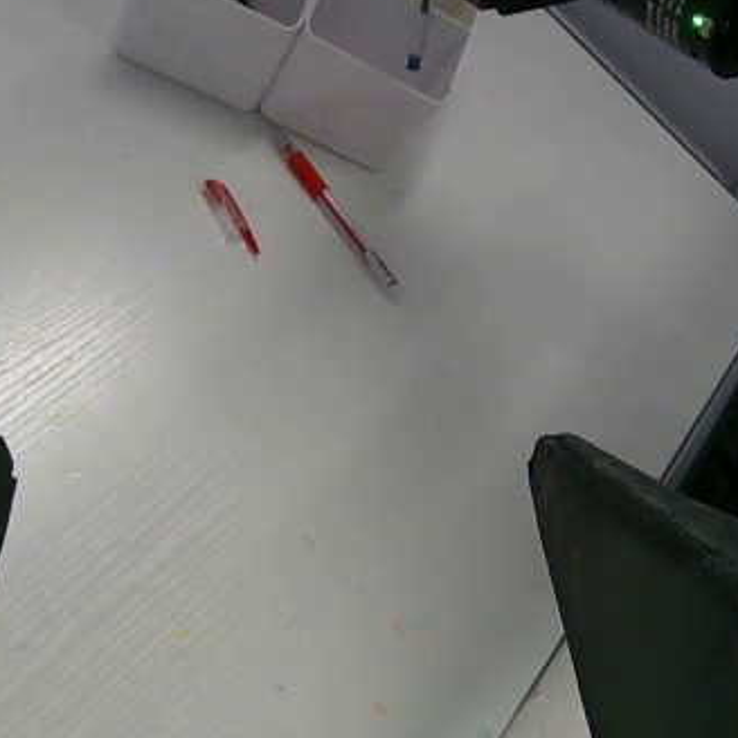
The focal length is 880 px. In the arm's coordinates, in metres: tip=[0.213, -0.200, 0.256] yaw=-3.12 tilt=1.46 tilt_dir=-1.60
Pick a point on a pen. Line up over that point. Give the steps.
Pen: pixel (300, 163)
Spot straight below the gripper: (52, 706)
Offset right in the image ≈ 0.100 m
Offset up in the image ≈ 0.310 m
Image right, in the arm's axes = (cos(yaw), sin(yaw)) = (cos(-3.12), sin(-3.12)) = (-1.000, -0.022)
Image up, in the arm's axes = (-sin(yaw), cos(yaw)) = (0.022, -1.000)
Move = offset right · image right + offset up · image up = 0.100 · (-1.000, -0.022) + 0.310 · (0.022, -1.000) = (-0.093, -0.312) m
Goal = tip + move = (0.213, -0.200) + (-0.093, -0.312) = (0.120, -0.512) m
Distance to move = √((-0.093)² + (-0.312)²) = 0.326 m
Lined up to begin with (within 0.02 m)? 0.326 ≥ 0.02, so no
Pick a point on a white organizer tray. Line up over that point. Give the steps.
White organizer tray: pixel (313, 55)
Spot straight below the gripper: (52, 706)
Offset right in the image ≈ 0.084 m
Offset up in the image ≈ 0.333 m
Image right, in the arm's axes = (cos(yaw), sin(yaw)) = (cos(-3.12), sin(-3.12)) = (-1.000, -0.022)
Image up, in the arm's axes = (-sin(yaw), cos(yaw)) = (0.022, -1.000)
Move = offset right · image right + offset up · image up = 0.084 · (-1.000, -0.022) + 0.333 · (0.022, -1.000) = (-0.077, -0.335) m
Goal = tip + move = (0.213, -0.200) + (-0.077, -0.335) = (0.136, -0.535) m
Distance to move = √((-0.077)² + (-0.335)²) = 0.344 m
Lined up to begin with (within 0.02 m)? 0.344 ≥ 0.02, so no
